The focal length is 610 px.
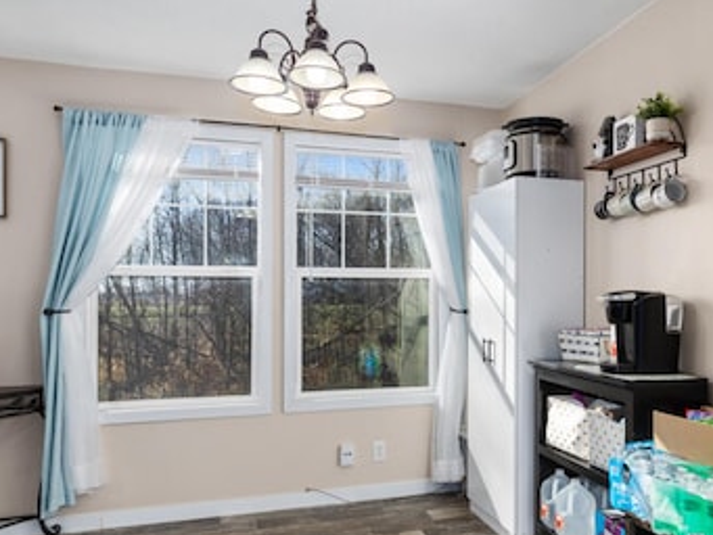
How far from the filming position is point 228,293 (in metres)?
3.71

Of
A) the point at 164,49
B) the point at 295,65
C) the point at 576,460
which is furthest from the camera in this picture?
the point at 164,49

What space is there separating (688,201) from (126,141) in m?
2.82

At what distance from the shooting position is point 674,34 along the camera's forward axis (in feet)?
7.90

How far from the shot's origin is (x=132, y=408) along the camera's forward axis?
3.52 m

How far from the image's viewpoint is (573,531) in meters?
2.54

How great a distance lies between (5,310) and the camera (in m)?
3.42

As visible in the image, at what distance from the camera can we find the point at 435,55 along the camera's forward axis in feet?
10.5

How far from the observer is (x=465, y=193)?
3.90 m

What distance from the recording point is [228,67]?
11.5 feet

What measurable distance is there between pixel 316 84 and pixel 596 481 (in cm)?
189

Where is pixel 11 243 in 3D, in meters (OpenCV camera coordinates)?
(-1.76, -0.11, 3.44)

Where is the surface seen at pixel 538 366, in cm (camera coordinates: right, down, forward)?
(88, 48, 282)

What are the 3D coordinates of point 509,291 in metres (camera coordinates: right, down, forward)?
(0.78, 0.12, 3.02)

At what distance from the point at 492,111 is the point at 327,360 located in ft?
6.32

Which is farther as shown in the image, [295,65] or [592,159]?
[592,159]

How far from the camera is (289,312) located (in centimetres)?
369

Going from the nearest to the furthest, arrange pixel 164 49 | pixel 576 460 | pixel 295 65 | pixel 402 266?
pixel 295 65, pixel 576 460, pixel 164 49, pixel 402 266

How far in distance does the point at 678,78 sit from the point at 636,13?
444mm

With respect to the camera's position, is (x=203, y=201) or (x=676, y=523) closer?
(x=676, y=523)

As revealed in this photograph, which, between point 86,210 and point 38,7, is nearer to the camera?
point 38,7

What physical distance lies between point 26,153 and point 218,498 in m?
2.12

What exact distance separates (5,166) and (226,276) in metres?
1.21
